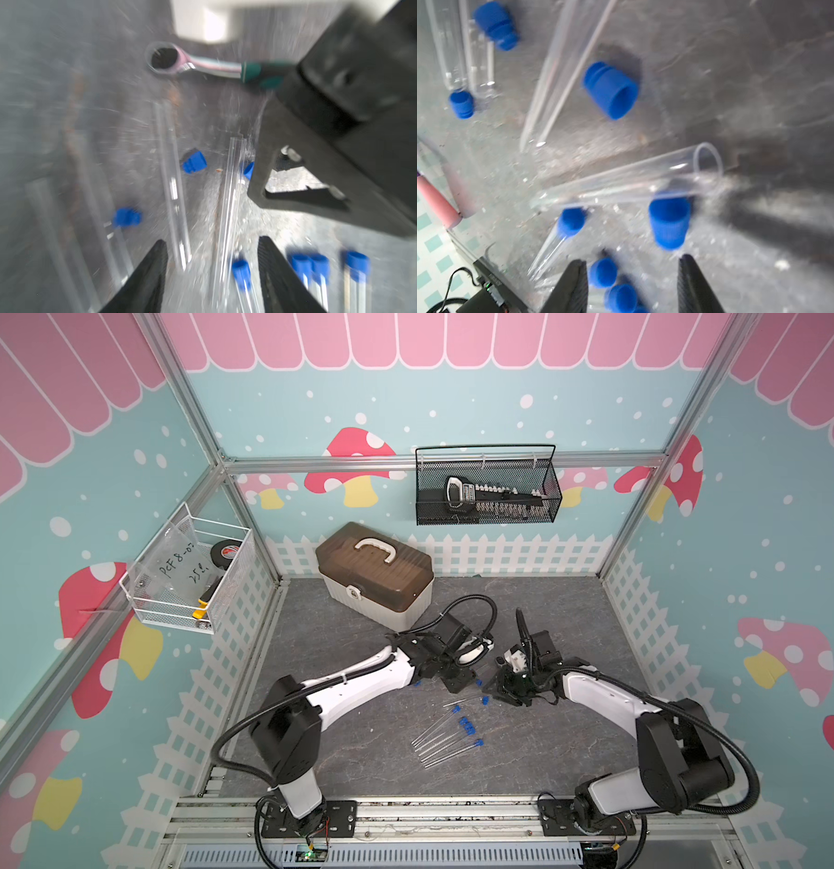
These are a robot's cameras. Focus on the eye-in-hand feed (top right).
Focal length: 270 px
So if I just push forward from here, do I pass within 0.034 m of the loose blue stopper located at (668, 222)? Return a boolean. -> true
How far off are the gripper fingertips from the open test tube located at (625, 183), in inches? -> around 1.8 in
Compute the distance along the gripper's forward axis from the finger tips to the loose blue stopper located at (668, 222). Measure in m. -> around 0.014 m
